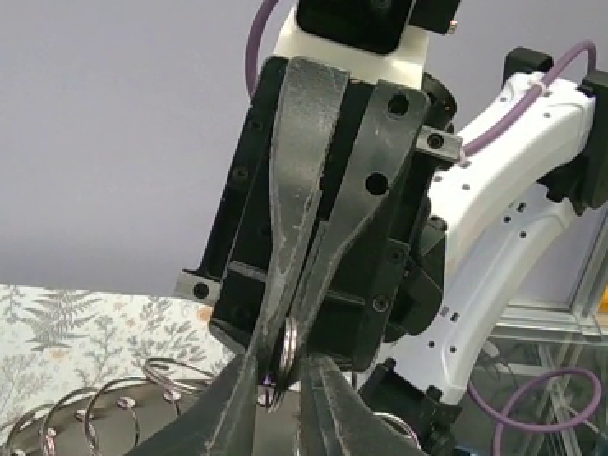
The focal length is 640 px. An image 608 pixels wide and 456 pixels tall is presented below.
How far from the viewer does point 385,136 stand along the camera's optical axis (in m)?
0.213

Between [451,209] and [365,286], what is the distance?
187 mm

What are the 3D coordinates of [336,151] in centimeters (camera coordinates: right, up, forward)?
(1.0, 2.4, 21.1)

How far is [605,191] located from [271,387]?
0.457 meters

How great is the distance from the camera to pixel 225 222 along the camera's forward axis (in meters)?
0.239

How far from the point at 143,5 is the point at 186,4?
4.7cm

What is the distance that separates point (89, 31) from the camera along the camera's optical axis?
2.377 ft

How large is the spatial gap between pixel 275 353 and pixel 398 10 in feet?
0.468

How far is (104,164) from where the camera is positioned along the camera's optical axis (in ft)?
2.656

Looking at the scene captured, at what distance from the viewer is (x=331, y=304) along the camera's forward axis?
0.218 metres

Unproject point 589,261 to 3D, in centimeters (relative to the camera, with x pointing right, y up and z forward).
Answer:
(35.9, -4.3, 81.0)

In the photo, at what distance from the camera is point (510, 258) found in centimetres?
52.5

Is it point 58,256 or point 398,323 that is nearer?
point 398,323

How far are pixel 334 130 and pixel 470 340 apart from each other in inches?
14.16

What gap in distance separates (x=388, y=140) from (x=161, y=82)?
1.922 feet

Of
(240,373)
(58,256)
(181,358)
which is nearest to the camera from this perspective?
(240,373)

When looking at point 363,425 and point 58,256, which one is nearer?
point 363,425

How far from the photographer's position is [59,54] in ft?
2.428

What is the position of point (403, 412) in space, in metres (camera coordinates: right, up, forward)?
(0.082, -0.153, 0.517)

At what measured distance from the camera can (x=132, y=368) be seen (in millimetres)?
736

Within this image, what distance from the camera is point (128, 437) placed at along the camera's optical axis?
642mm

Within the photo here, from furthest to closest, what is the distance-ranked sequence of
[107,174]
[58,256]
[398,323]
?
[58,256] > [107,174] > [398,323]

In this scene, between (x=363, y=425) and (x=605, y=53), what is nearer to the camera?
(x=363, y=425)
